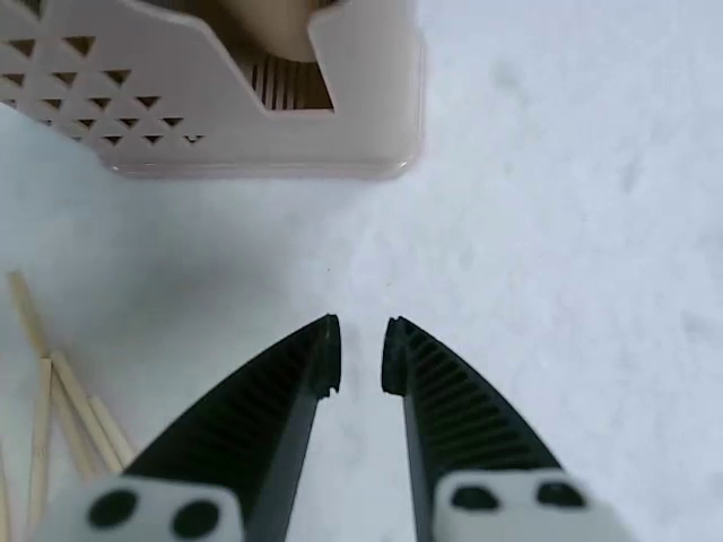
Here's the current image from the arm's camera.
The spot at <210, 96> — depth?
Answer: About 15.5 centimetres
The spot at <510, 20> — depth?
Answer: About 22.2 centimetres
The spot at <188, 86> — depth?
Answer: About 14.9 centimetres
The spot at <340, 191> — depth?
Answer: About 21.7 centimetres
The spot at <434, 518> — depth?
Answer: About 7.5 centimetres
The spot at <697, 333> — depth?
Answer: About 19.3 centimetres
